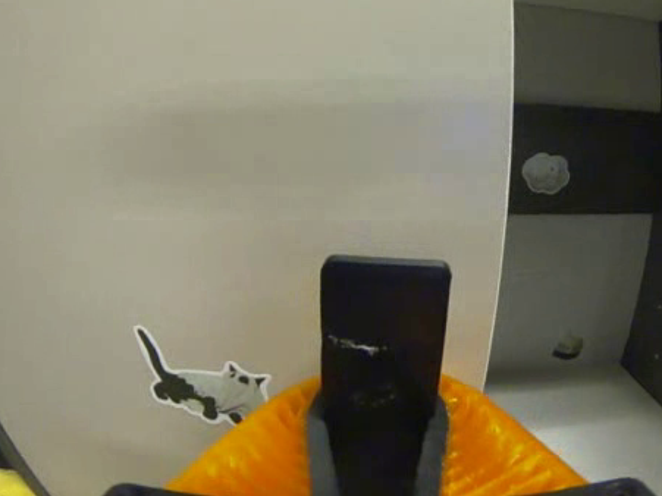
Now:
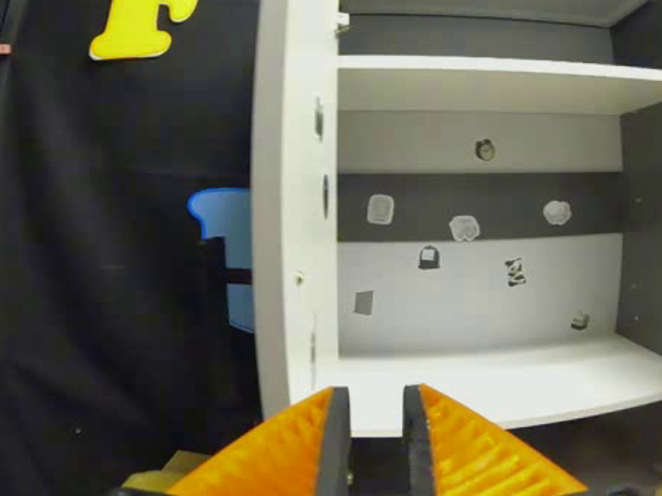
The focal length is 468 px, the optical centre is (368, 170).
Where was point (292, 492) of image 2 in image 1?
on the gripper
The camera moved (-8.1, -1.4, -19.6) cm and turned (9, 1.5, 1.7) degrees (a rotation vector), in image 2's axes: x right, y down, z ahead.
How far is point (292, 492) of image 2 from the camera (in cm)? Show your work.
Same point in image 1: it moves with the camera, so can't triangulate
Depth by eye ≈ 7.6 cm
